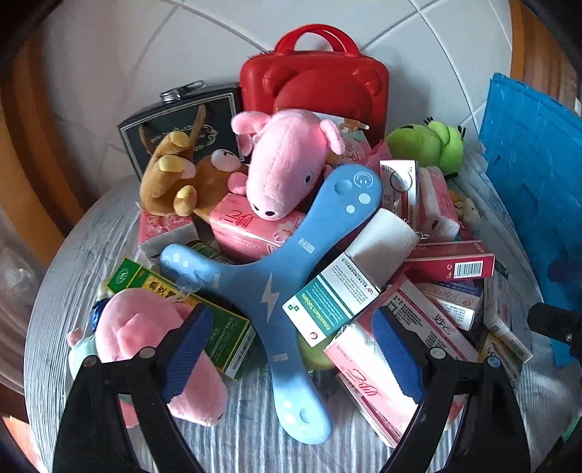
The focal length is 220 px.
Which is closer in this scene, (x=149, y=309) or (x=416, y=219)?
(x=149, y=309)

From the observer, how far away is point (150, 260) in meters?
0.263

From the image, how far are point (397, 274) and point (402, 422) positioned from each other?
0.405 ft

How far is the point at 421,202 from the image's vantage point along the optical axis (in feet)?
0.733

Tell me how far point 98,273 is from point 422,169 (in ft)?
1.774

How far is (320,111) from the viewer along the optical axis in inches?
12.74

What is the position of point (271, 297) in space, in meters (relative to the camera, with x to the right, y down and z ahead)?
(-0.015, 0.041, 0.177)

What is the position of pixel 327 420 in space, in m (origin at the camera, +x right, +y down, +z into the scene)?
(0.030, 0.139, 0.139)

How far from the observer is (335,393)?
0.179m

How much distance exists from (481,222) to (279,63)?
0.454 metres

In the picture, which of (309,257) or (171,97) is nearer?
(309,257)

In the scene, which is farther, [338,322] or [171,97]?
[171,97]

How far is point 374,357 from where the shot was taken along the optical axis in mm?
119

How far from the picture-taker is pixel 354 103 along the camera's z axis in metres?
0.325

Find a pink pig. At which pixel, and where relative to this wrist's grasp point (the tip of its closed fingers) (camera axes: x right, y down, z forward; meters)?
[287, 164], offset (-0.001, -0.098, 0.034)

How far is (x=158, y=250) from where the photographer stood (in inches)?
10.14

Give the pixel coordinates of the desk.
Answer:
(233, 448)

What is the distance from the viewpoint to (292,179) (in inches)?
6.70

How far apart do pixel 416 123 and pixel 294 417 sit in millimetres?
729
